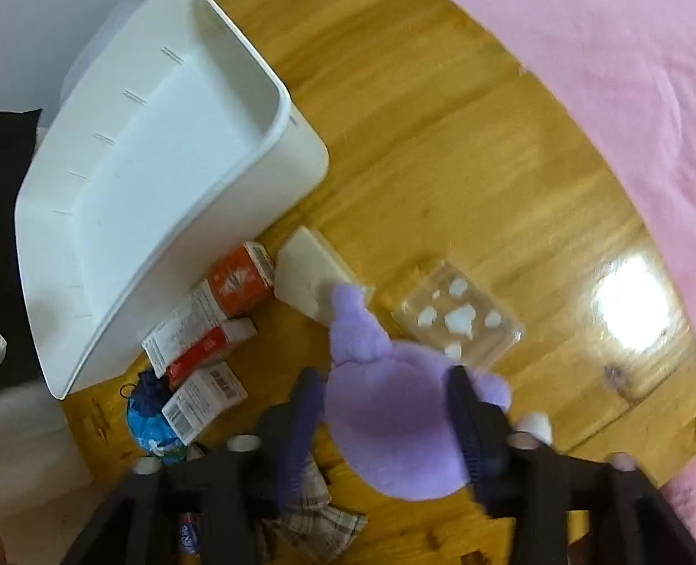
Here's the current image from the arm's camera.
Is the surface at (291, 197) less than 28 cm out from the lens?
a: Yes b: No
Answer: a
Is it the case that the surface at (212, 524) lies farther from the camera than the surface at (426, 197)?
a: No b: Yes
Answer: a
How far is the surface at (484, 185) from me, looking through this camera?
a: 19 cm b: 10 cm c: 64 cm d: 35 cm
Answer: a
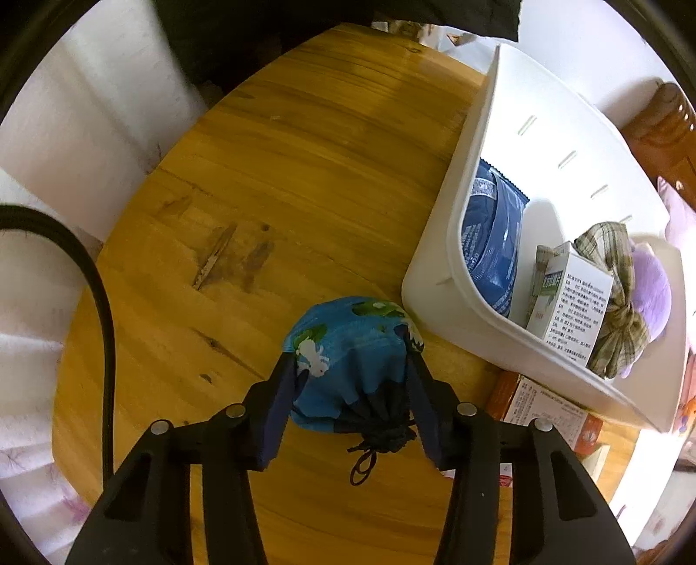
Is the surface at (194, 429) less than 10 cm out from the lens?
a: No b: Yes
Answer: b
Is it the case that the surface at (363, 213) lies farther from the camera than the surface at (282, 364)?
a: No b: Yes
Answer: b
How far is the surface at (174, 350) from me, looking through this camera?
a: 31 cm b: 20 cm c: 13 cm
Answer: c
